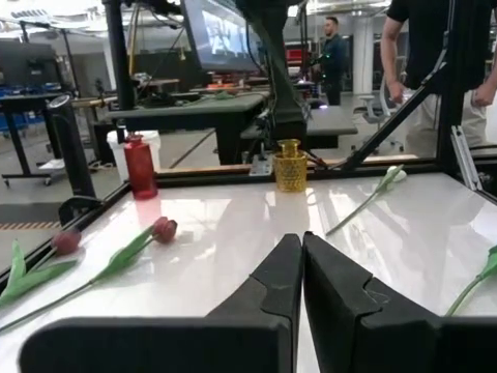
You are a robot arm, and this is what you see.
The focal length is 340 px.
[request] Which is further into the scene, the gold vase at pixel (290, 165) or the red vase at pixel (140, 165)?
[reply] red vase
